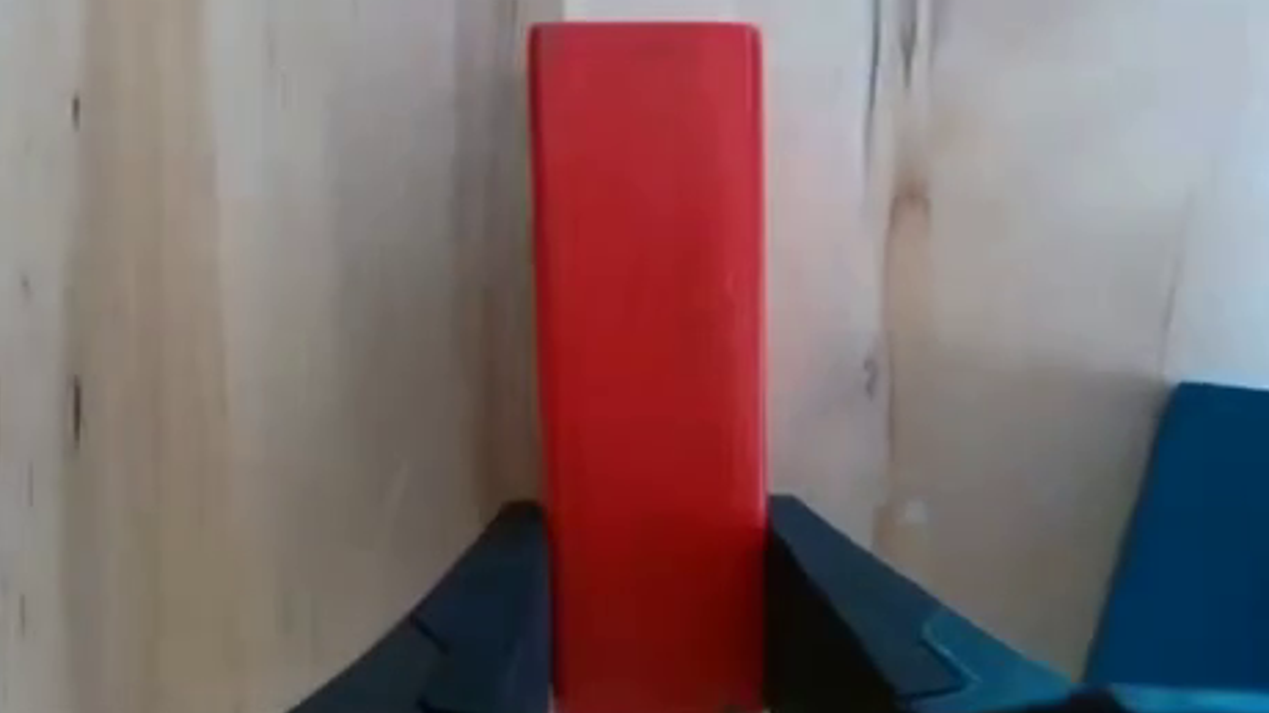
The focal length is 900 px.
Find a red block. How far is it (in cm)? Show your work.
Position in the image: (645, 304)
Endpoints: (537, 374), (763, 370)
Size in the image = √((763 - 537)² + (374 - 370)²) = 226 px
Actual size ≈ 2.3 cm
Depth = focal length × actual size / size in the image = 900 × 2.3 / 226 = 9.2 cm
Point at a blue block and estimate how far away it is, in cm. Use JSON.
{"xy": [1256, 573], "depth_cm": 9.2}
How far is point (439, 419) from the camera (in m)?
0.109
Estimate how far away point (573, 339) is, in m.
0.091
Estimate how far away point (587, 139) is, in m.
0.089
